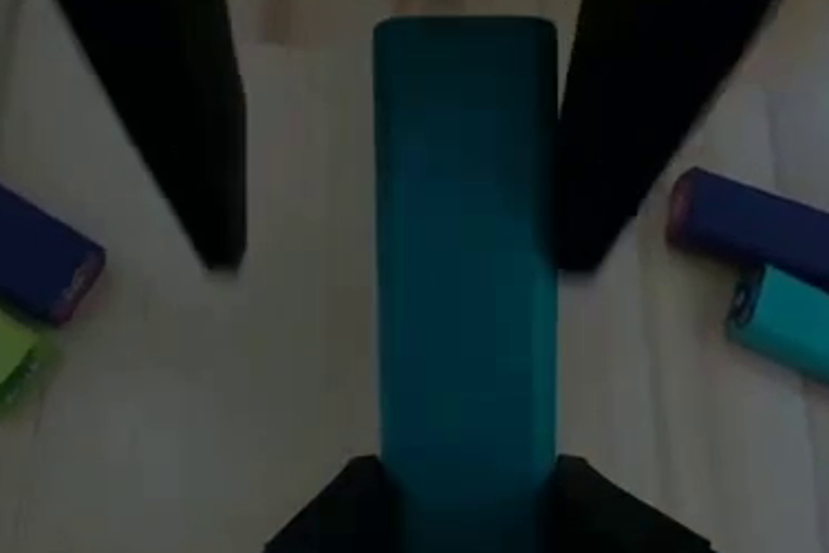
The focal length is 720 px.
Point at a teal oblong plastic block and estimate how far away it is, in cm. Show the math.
Position in the image: (466, 69)
Edges: (380, 299), (554, 299)
Span in pixels = 554 - 380 = 174 px
Actual span ≈ 2.3 cm
Distance = focal length * actual span / span in pixels = 720 * 2.3 / 174 = 9.5 cm
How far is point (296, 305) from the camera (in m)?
0.210
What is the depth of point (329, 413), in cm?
20.5
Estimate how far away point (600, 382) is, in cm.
22.4
